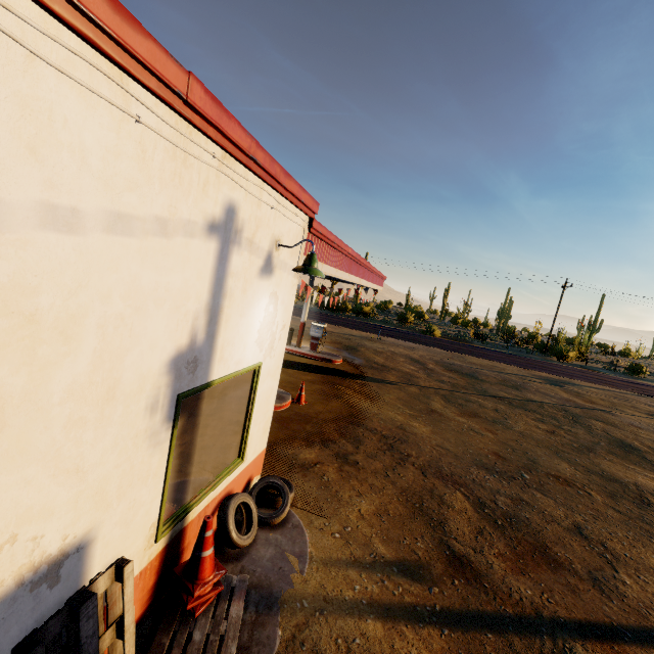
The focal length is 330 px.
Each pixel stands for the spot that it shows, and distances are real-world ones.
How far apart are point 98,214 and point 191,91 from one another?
3.65 feet

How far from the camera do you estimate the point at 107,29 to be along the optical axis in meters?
1.70

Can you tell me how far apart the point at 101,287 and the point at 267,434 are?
4.25 m

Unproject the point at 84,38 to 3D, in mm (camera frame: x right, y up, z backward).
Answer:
(-1224, 1456, -1649)

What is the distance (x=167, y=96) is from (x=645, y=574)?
9459 millimetres

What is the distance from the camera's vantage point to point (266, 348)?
4.82m

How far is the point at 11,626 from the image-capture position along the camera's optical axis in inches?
80.7

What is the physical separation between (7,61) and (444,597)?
6459mm

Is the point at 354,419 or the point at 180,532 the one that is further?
the point at 354,419

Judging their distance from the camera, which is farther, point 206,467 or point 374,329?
point 374,329

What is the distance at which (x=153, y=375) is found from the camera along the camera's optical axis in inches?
107

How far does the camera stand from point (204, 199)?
2.82m

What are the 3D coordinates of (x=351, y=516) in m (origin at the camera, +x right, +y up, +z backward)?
(0.41, -3.27, -5.64)

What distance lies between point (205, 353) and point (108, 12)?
8.31 ft

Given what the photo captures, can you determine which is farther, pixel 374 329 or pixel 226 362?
pixel 374 329

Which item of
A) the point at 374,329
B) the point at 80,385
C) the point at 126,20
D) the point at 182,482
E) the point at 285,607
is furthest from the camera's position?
the point at 374,329

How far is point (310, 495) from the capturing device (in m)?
6.02

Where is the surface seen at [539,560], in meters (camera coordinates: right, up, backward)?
(3.60, -3.97, -5.55)

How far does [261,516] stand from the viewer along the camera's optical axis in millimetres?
4988

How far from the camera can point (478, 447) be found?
31.8 feet

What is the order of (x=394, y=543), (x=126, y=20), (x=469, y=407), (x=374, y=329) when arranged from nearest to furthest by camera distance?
(x=126, y=20), (x=394, y=543), (x=469, y=407), (x=374, y=329)

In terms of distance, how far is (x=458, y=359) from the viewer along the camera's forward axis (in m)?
23.0

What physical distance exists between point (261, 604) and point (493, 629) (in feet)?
9.69
